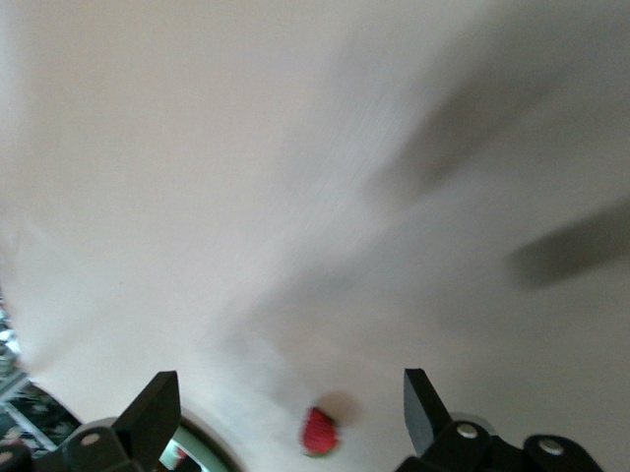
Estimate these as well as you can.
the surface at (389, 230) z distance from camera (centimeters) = 19
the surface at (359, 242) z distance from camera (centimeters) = 20
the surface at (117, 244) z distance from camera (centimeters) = 34
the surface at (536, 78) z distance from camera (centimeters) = 12
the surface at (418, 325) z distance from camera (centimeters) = 21
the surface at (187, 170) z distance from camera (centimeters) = 23
